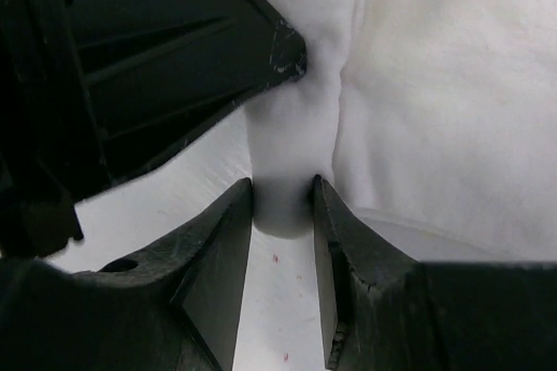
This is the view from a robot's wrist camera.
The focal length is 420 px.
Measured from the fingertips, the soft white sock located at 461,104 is 67mm away.
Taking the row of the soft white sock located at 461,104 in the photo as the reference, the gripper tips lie below it.
